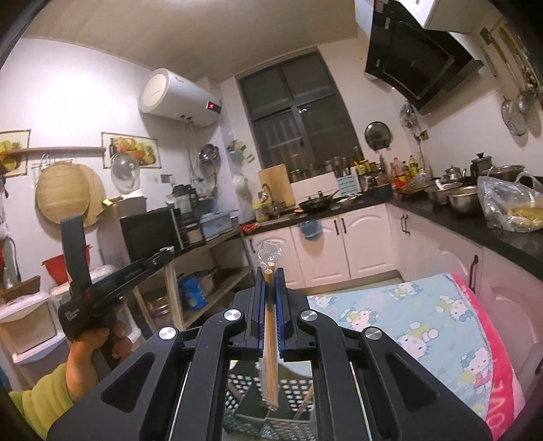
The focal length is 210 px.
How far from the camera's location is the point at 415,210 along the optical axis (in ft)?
2.684

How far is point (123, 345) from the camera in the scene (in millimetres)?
148

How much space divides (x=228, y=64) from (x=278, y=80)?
0.671m

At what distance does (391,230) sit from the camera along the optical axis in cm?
146.5

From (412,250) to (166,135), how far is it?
216.8 centimetres

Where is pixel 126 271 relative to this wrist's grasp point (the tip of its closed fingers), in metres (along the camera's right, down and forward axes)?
(-0.140, 0.011, 0.035)

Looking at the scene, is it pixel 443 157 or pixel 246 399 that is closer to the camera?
pixel 246 399

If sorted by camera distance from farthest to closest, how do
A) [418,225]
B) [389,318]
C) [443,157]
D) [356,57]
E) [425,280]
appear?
[356,57]
[443,157]
[418,225]
[425,280]
[389,318]

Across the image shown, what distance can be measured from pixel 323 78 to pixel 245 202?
1781mm

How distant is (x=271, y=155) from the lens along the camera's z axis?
2439mm

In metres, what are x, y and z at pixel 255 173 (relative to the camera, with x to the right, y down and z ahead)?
(-0.164, -0.576, 2.356)

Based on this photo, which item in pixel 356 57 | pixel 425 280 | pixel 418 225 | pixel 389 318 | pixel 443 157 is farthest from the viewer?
pixel 356 57

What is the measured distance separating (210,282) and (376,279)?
1.354 m

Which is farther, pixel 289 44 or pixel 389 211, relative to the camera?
pixel 289 44

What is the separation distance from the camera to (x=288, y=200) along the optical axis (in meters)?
2.253

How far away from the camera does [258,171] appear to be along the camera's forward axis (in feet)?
7.557

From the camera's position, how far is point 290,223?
5.729ft

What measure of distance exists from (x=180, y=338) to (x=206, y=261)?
1928 millimetres

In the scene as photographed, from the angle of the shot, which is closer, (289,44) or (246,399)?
(246,399)

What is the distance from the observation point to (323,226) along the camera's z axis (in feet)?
5.458

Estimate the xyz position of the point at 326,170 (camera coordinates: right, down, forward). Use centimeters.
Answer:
(61.4, -57.1, 215.7)

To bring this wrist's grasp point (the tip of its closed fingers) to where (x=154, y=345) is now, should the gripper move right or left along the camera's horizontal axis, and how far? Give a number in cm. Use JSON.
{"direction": "left", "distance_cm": 4.3}

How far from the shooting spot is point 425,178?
4.393ft

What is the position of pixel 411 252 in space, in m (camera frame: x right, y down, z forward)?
(0.859, 0.180, 1.039)

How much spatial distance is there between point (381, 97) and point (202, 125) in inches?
78.58

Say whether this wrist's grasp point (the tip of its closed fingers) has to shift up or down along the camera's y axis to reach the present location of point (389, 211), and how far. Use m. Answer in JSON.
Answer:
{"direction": "up", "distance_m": 0.126}

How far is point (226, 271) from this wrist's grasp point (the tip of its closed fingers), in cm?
183.4
